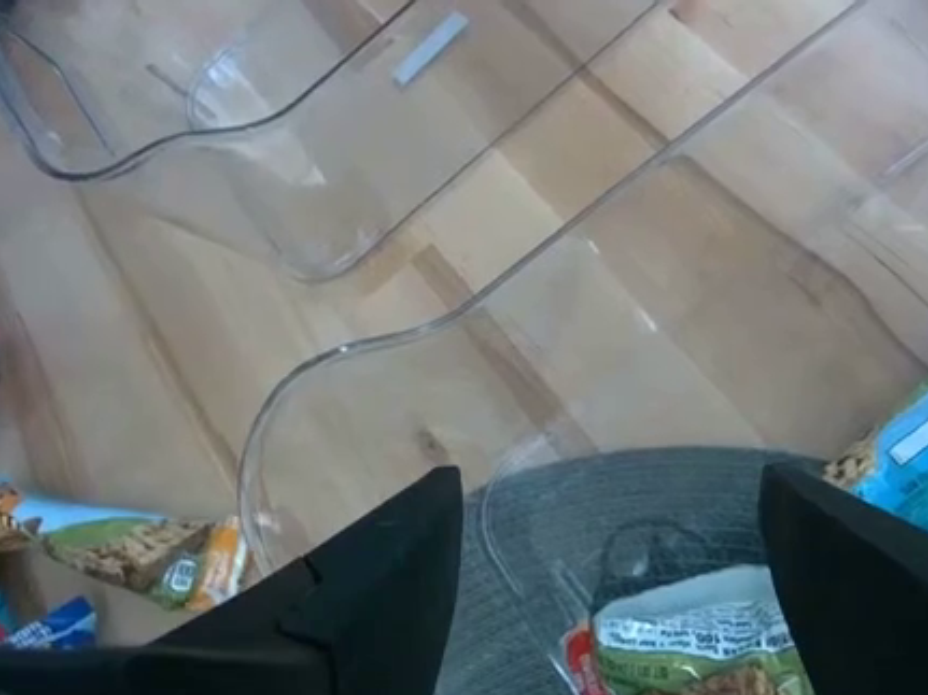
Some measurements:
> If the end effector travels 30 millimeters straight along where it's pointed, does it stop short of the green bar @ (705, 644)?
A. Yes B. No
A. Yes
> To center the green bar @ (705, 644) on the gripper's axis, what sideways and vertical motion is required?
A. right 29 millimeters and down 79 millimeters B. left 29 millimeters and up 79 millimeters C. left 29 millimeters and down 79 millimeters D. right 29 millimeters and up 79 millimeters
A. right 29 millimeters and down 79 millimeters
